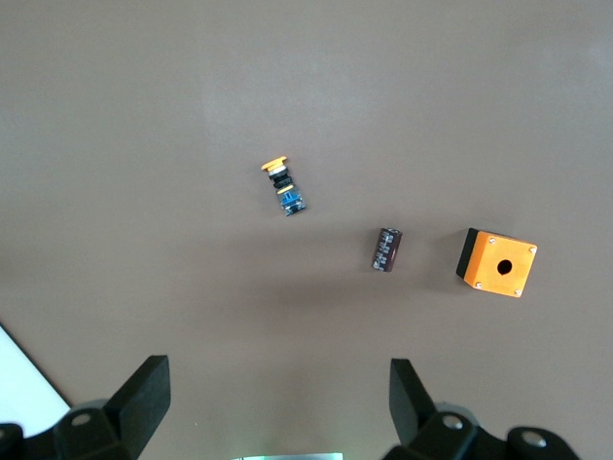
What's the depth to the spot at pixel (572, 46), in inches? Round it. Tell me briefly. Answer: The camera sees the spot at pixel (572, 46) at a depth of 20 in.
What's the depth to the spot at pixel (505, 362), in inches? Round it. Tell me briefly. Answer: The camera sees the spot at pixel (505, 362) at a depth of 24 in.
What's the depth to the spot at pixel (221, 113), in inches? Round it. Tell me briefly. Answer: The camera sees the spot at pixel (221, 113) at a depth of 21 in.
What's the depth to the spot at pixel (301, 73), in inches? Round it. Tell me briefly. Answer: The camera sees the spot at pixel (301, 73) at a depth of 21 in.
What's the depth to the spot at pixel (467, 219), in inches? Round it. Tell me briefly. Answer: The camera sees the spot at pixel (467, 219) at a depth of 22 in.
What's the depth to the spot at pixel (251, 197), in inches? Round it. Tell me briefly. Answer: The camera sees the spot at pixel (251, 197) at a depth of 22 in.
